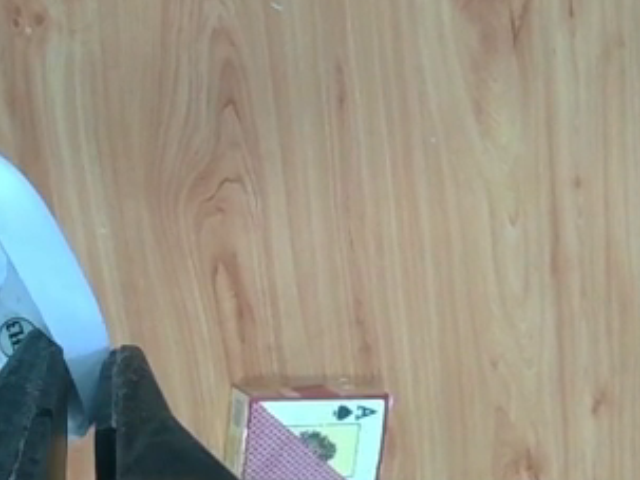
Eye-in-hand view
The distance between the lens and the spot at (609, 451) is 66.2 centimeters.
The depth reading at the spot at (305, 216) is 51.4 centimeters.
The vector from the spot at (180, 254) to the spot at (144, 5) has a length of 13.0 centimeters.
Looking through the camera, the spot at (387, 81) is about 53.0 centimeters away.
